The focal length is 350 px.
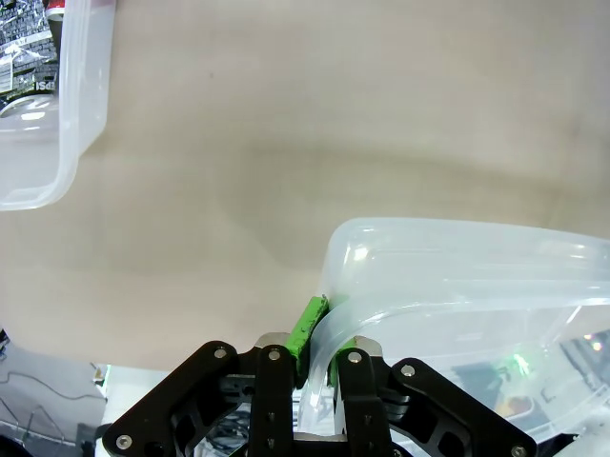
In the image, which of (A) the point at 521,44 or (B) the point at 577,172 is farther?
(B) the point at 577,172

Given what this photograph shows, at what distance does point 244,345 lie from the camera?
1.225ft

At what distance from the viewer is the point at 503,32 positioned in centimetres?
23.1

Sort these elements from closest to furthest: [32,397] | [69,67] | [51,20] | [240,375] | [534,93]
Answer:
[240,375] → [69,67] → [51,20] → [534,93] → [32,397]

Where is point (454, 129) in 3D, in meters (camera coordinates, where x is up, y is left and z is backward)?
(0.091, -0.130, -0.274)

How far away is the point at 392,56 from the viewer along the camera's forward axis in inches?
9.45

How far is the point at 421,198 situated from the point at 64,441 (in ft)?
11.067

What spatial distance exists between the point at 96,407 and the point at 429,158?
2.499m

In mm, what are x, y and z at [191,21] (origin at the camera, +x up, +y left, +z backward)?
(157, 84, -213)

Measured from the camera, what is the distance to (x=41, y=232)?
279 millimetres

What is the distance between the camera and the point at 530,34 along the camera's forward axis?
23.2cm

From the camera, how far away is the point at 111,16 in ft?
0.650

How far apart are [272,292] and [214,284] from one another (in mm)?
57

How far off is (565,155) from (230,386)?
1.273ft

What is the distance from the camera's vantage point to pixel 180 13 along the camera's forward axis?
0.208 meters

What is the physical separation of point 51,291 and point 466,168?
45.4 centimetres

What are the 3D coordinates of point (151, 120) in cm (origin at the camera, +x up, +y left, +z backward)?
(9.0, 12.2, -24.6)

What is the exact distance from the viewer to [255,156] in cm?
27.1

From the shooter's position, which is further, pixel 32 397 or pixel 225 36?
pixel 32 397

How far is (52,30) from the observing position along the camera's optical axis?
0.170m

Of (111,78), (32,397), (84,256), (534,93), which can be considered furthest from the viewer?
(32,397)

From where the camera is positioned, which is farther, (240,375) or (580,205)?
(580,205)

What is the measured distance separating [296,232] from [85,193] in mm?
198
